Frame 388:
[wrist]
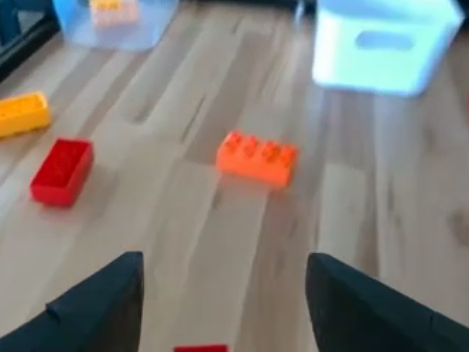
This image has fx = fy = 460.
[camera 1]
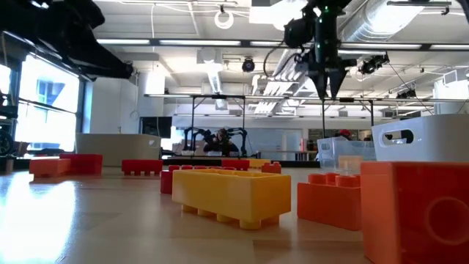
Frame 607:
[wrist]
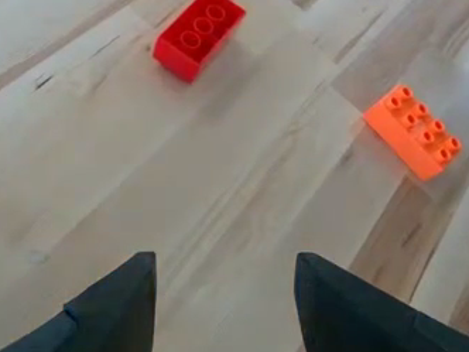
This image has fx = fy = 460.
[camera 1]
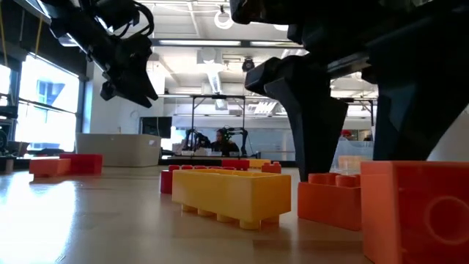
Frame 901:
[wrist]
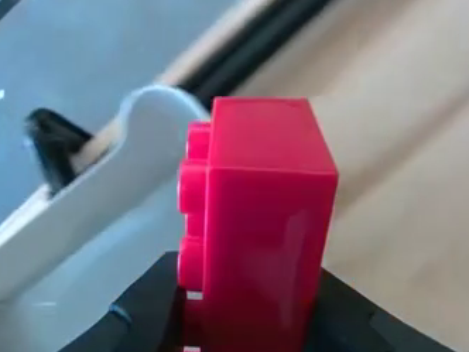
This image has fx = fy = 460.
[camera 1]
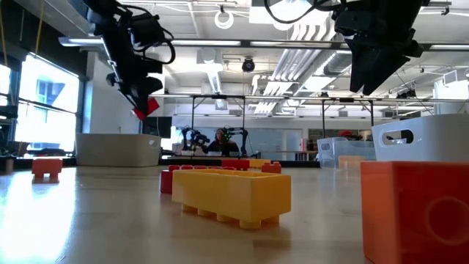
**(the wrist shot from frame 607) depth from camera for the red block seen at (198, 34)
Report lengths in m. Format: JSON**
{"answer_m": 0.296}

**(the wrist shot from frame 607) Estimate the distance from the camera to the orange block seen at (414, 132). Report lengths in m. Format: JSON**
{"answer_m": 0.330}

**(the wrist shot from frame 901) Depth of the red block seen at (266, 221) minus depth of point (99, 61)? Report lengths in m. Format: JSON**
{"answer_m": -1.324}

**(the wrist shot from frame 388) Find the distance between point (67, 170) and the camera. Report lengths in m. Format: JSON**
{"answer_m": 0.362}

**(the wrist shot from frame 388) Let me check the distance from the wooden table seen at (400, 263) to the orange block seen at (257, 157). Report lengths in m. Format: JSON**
{"answer_m": 0.139}

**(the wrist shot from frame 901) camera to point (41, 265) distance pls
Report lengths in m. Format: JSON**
{"answer_m": 0.259}

